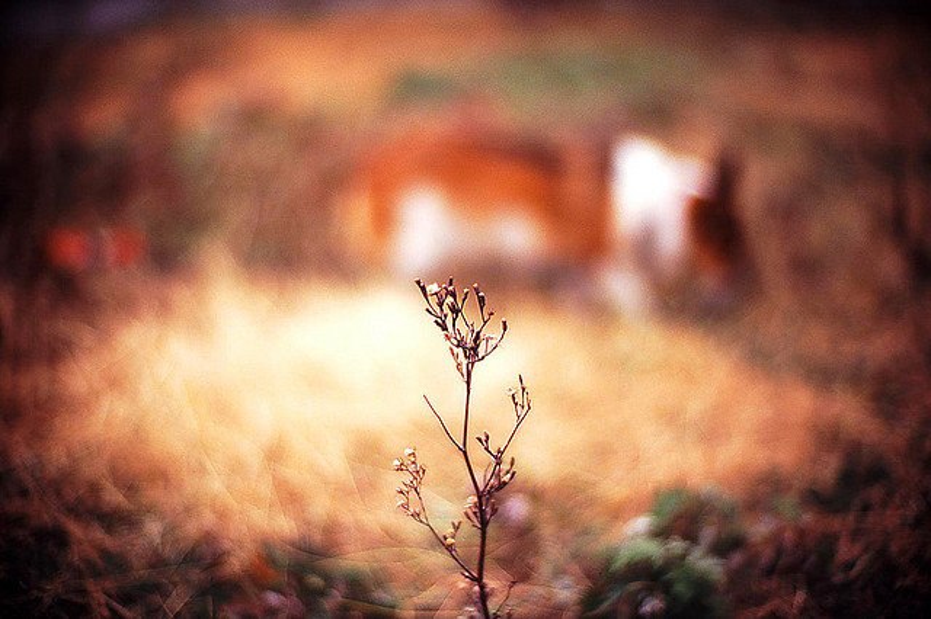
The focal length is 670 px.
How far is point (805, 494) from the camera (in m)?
1.93
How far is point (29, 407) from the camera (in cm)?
217.9
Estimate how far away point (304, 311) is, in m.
2.94
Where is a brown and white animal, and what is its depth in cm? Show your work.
Pixel: (547, 212)
Opposite edges: (355, 195), (739, 230)
Size in pixels = √((739 - 355)² + (230 - 195)²) = 386 px
True size ≈ 180.0 cm
Depth = focal length × true size / size in pixels = 670 × 180.0 / 386 = 312.4 cm
